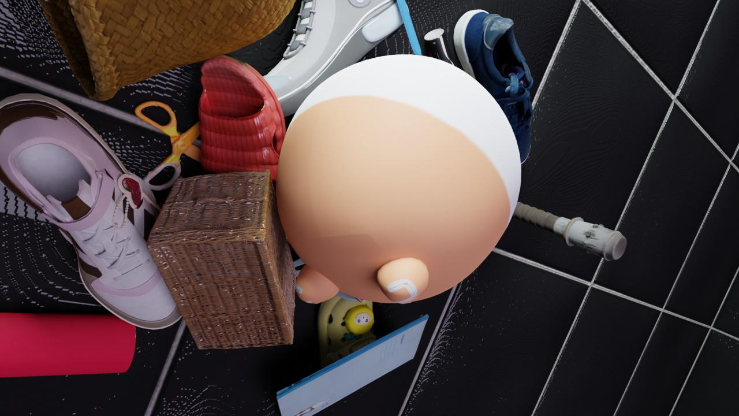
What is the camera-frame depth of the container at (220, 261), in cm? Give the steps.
Edge pixels: (220, 174), (220, 348)
Real span across the line of sight ≈ 19.7 cm
Apparent span = 348 - 174 = 174 px
Focal length ≈ 530 px
Distance = focal length × real span / apparent span = 530 × 19.7 / 174 = 60.0 cm
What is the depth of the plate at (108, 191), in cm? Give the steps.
Edge pixels: (57, 224), (159, 208)
Real span across the line of sight ≈ 11.5 cm
Apparent span = √((159 - 57)² + (224 - 208)²) = 103 px
Distance = focal length × real span / apparent span = 530 × 11.5 / 103 = 59.2 cm
